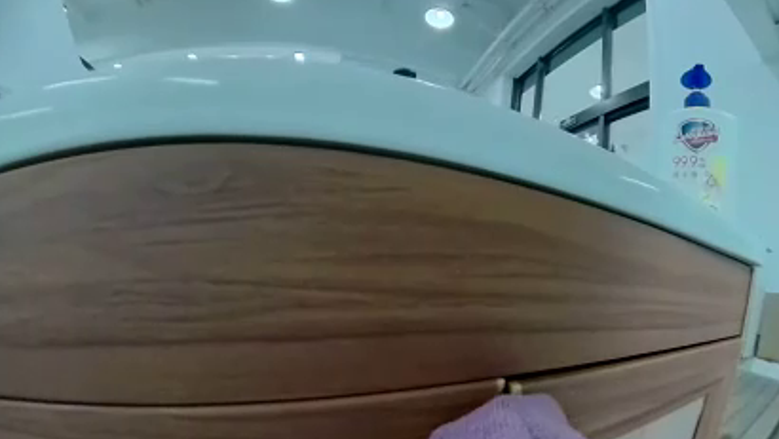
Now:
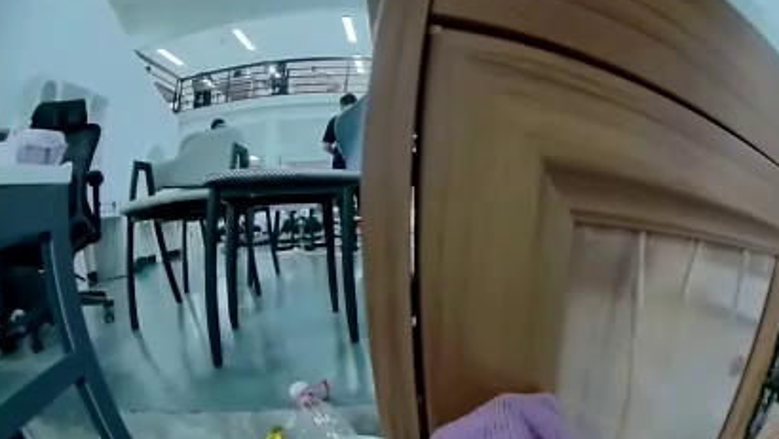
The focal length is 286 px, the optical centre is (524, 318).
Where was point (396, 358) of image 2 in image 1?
moved
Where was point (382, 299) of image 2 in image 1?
moved
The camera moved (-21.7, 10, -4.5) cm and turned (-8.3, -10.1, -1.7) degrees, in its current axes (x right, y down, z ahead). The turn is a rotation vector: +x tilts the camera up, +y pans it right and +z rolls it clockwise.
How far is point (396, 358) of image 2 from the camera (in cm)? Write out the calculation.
Match in image 1: it moved, so can't triangulate
Estimated depth ≈ 7.6 cm
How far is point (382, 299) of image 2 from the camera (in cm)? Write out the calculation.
Match in image 1: it moved, so can't triangulate
Estimated depth ≈ 7.1 cm
